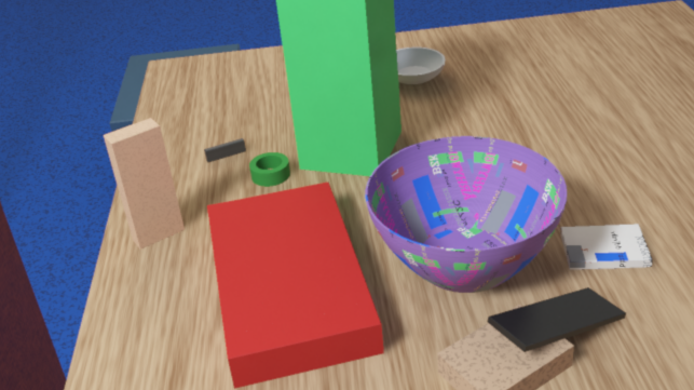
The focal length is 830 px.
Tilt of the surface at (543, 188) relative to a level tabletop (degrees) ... 68
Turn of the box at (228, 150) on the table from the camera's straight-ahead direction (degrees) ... 70
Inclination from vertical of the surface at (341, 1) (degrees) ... 0
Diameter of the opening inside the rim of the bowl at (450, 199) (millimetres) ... 190
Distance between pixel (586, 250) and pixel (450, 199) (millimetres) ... 152
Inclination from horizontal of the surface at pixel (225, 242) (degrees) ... 0
